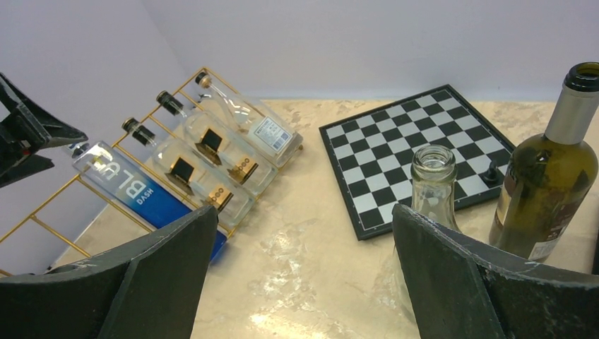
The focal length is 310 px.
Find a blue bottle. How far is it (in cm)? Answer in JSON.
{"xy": [102, 166], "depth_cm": 49.8}
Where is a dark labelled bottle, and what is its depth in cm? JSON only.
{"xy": [552, 166], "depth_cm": 29.5}
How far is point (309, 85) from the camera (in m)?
0.858
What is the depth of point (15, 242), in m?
0.686
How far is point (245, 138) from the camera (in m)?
0.624
